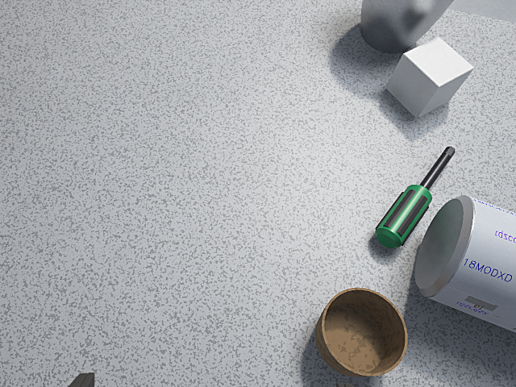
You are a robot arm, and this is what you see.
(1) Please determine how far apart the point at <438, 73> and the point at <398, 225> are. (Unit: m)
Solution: 0.141
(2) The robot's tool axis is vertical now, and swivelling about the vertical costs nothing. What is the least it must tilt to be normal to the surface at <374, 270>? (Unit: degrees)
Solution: 0
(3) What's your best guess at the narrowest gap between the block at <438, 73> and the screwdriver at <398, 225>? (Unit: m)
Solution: 0.040
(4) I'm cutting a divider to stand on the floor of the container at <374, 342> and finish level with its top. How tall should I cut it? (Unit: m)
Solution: 0.027
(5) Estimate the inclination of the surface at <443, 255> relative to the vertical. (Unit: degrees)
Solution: 0
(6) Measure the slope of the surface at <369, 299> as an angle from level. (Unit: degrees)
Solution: 85
